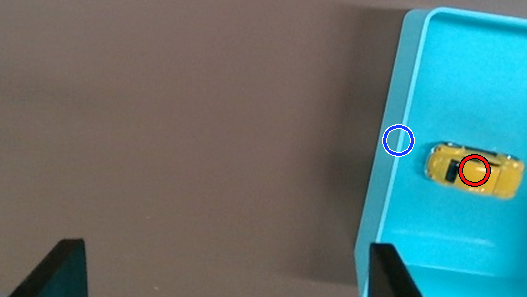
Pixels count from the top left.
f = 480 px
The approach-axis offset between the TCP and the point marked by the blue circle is 274 mm.
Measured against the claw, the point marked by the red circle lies right.
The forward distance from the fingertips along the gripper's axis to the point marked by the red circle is 340 mm.
